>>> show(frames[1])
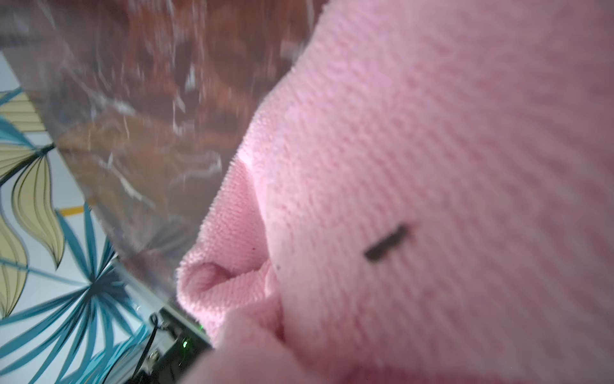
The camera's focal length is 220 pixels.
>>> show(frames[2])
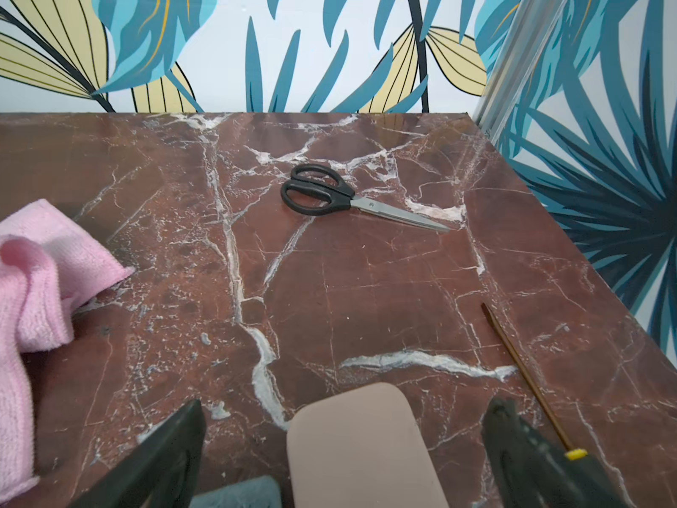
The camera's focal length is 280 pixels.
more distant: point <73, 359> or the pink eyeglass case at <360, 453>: point <73, 359>
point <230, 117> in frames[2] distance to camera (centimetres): 37.6
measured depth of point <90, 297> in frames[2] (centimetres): 20.9
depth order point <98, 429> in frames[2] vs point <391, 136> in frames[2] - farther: point <391, 136> in frames[2]
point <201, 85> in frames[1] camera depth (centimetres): 13.2
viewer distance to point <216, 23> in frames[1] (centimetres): 10.9
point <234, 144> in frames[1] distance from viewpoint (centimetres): 13.9
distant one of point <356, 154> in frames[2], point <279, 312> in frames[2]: point <356, 154> in frames[2]
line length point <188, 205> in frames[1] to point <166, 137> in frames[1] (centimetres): 6.2
